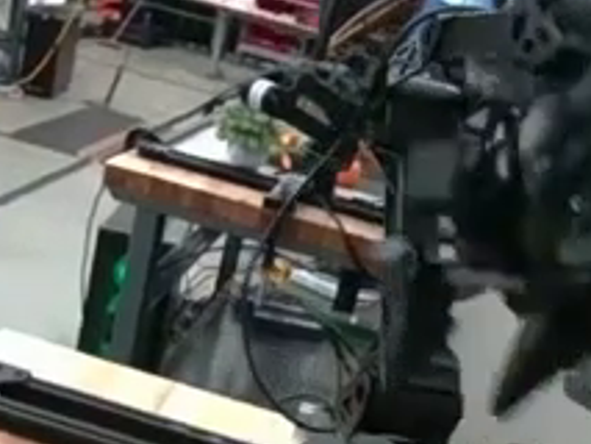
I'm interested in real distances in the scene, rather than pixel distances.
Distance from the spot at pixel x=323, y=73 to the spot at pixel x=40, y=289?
around 1.84 m
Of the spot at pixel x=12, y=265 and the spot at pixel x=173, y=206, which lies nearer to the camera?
the spot at pixel x=173, y=206
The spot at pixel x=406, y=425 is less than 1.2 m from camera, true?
yep
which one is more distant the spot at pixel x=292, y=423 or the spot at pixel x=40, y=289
the spot at pixel x=40, y=289
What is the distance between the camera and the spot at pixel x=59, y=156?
around 5.02 m
